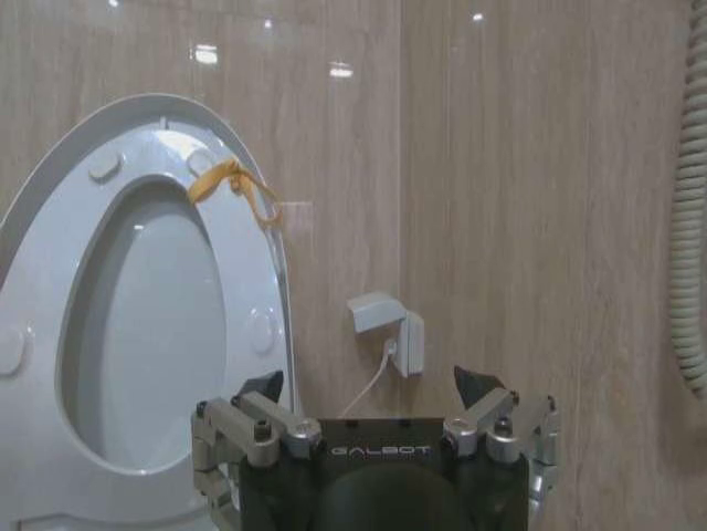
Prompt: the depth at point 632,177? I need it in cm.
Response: 32.8

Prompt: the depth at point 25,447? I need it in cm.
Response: 42.7

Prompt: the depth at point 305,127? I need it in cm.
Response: 83.5

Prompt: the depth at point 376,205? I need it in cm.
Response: 86.4

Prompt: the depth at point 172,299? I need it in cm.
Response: 53.7

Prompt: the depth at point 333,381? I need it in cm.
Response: 82.5

